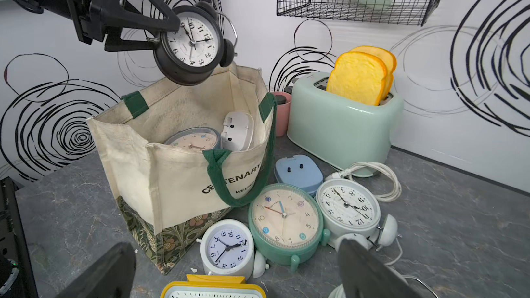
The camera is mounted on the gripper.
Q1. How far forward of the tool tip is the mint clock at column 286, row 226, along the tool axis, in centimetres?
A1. Projected onto the approach axis, the distance from the fingertips to the mint clock at column 286, row 226 comes to 19.3 cm.

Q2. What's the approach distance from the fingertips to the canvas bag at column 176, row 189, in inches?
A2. In the gripper's forward direction, the gap from the tips to the canvas bag at column 176, row 189 measures 6.8 in.

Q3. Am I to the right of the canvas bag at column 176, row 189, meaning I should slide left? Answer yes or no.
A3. Yes.

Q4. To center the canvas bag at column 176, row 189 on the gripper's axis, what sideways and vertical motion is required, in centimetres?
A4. The alignment correction needed for the canvas bag at column 176, row 189 in the gripper's frame is 8.5 cm left and 11.9 cm down.

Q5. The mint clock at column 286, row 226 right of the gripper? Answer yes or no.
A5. Yes.

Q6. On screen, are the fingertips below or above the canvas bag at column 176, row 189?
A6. The fingertips appear below the canvas bag at column 176, row 189 in the image.

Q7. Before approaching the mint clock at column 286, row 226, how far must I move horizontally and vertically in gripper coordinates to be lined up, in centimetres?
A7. The alignment correction needed for the mint clock at column 286, row 226 in the gripper's own frame is 8.2 cm right and 21.0 cm down.

